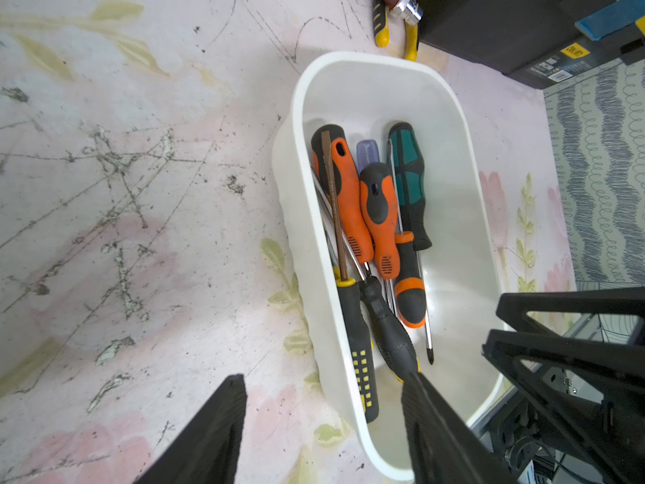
Order pixel (399, 97) and pixel (127, 150) by distance to the camera: which is closest? Answer in a sentence.

It looks like pixel (127, 150) is nearer.

What distance separates pixel (178, 401) from pixel (278, 94)? No need to be exact. Tell me briefly.

207 millimetres or so.

What's the distance from my viewpoint to pixel (379, 124)? No need to be exact. Tell me briefly.

Maybe 251 millimetres.

Nearer to camera: pixel (278, 94), or pixel (178, 401)? Answer in a sentence.

That's pixel (178, 401).

